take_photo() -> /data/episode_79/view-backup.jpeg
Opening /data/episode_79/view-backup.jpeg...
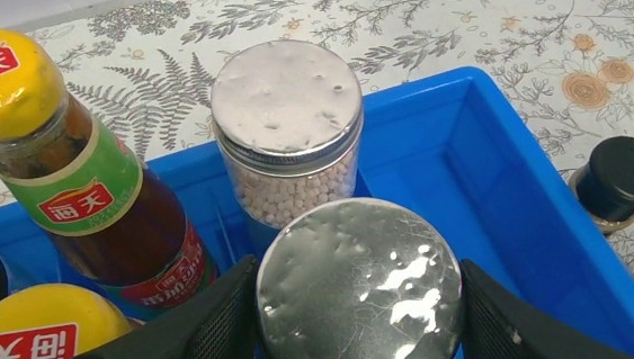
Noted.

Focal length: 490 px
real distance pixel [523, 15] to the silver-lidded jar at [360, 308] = 16 inches.
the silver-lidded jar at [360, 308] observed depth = 5 inches.
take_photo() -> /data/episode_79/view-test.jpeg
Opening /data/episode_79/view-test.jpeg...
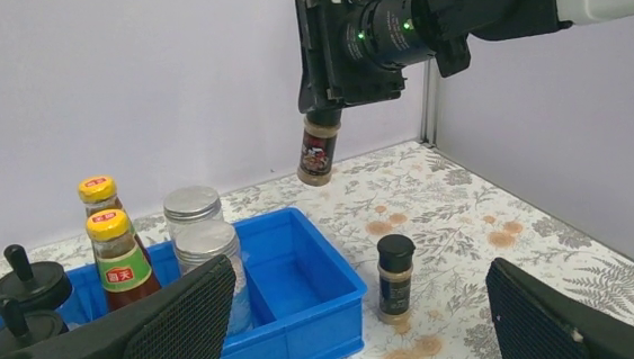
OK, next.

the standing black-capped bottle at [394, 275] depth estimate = 20 inches.
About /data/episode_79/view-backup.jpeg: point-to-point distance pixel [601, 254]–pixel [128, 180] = 9 inches.
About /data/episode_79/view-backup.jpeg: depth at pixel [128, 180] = 7 inches.
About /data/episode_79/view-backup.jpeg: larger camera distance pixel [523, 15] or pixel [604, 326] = Pixel [523, 15].
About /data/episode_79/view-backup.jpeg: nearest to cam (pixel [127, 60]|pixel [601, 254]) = Pixel [601, 254].
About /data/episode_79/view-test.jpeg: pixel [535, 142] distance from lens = 32 inches.
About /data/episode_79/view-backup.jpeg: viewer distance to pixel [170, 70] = 16 inches.
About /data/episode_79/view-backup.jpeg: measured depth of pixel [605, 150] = 9 inches.
